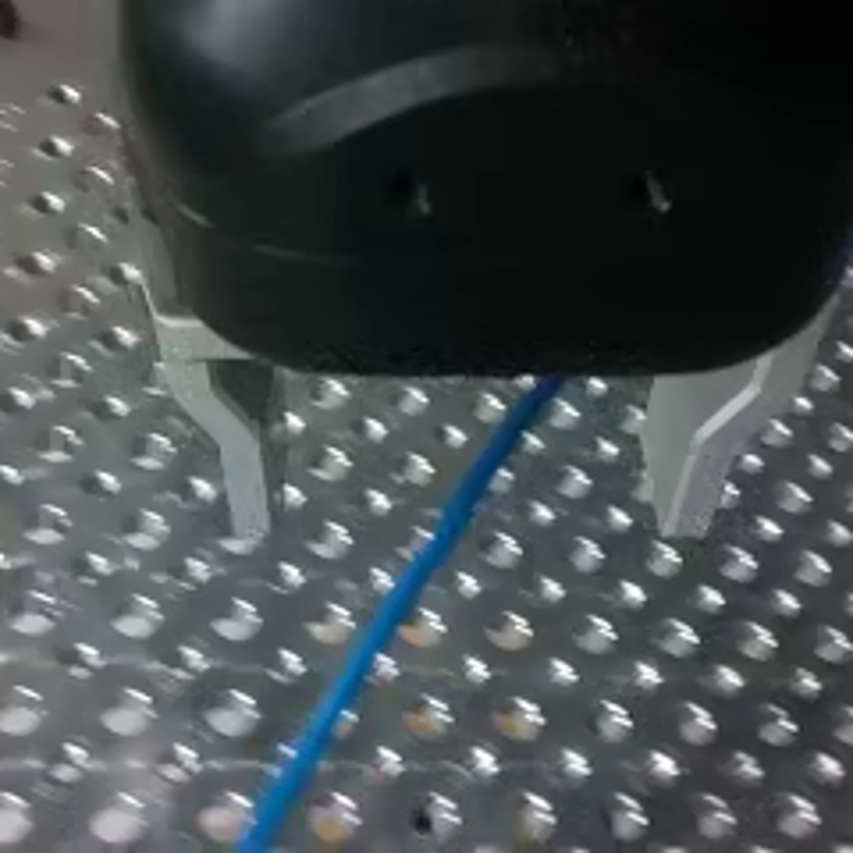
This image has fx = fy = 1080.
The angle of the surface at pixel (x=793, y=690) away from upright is 90°.
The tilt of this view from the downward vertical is 37°.
